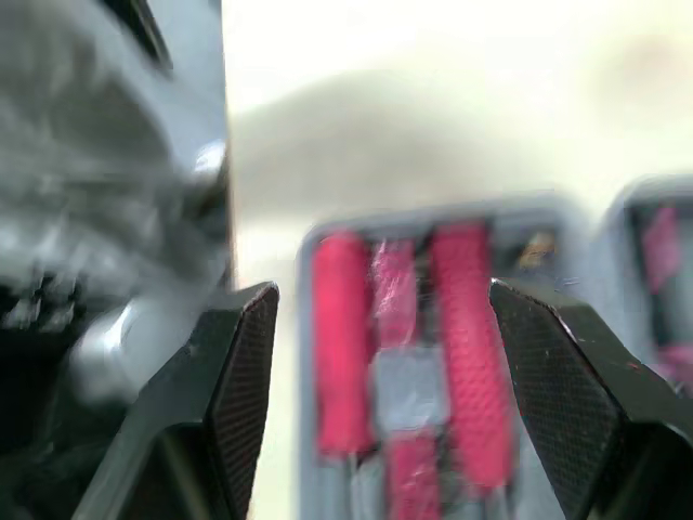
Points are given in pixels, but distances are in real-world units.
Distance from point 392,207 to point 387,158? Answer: roughly 27 millimetres
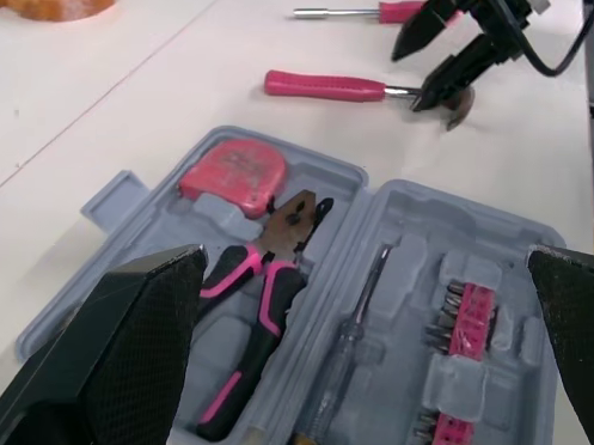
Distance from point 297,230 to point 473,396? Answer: roughly 130 millimetres
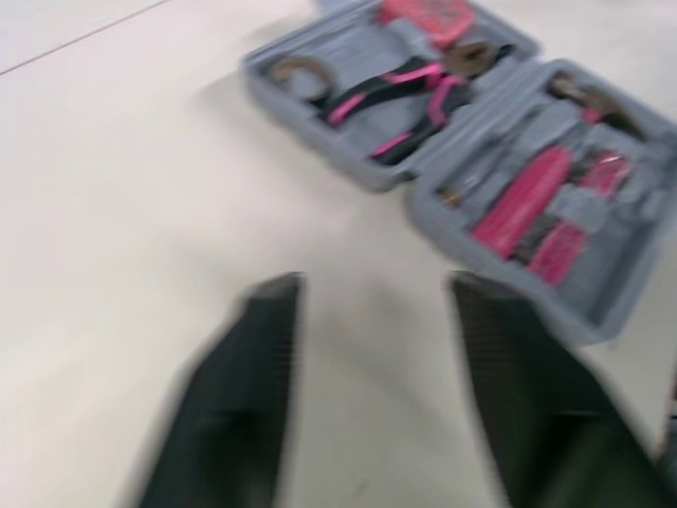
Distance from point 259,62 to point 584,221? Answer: roughly 207 millimetres
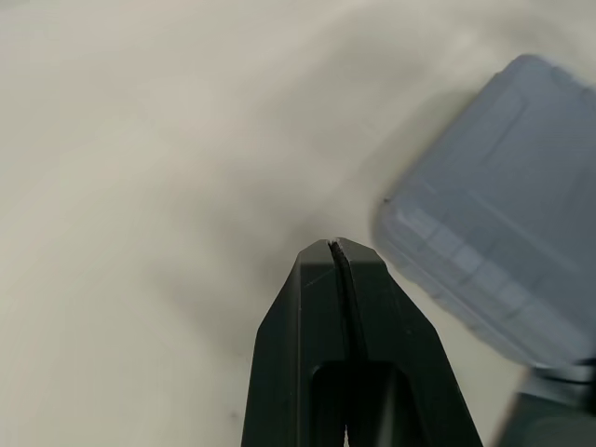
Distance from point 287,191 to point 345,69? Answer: roughly 109 millimetres
